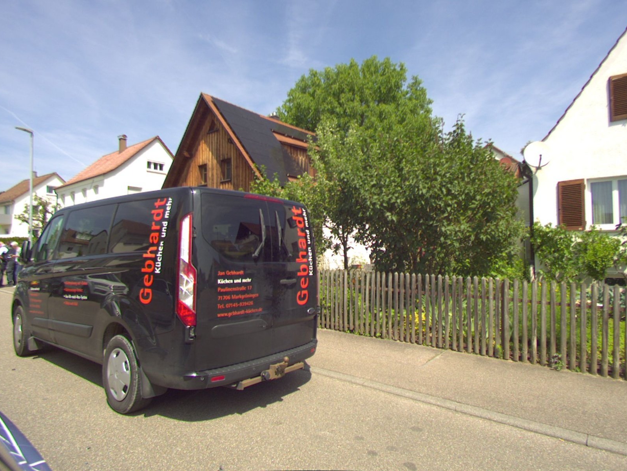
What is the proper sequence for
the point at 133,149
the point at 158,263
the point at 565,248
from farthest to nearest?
the point at 133,149 > the point at 565,248 > the point at 158,263

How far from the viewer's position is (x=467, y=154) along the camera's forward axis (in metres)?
6.32

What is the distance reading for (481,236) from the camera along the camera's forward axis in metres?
6.75

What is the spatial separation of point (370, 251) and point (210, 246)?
4361 mm

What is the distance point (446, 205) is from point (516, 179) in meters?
1.06

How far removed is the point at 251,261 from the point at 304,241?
2.53ft

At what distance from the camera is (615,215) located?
35.3 ft

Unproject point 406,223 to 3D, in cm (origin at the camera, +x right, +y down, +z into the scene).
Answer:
(149, -18, 623)

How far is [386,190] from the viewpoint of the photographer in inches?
253

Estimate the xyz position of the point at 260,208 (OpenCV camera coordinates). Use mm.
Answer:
(-485, -240, 3600)

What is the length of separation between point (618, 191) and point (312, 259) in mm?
10670

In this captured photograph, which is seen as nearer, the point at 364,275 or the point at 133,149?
the point at 364,275

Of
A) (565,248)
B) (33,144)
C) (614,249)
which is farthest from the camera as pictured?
(33,144)

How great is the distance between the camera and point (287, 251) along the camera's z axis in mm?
3745

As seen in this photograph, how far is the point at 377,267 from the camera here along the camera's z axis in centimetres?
738

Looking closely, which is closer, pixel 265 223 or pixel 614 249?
pixel 265 223

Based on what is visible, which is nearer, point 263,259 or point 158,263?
point 158,263

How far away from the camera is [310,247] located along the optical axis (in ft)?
13.5

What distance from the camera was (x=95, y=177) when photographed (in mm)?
32673

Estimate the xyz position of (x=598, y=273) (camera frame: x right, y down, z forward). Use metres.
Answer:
(6.94, 0.90, 9.46)

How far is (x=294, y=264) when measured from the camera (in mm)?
3832

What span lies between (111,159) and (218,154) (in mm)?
21709

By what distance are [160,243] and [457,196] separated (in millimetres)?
4728
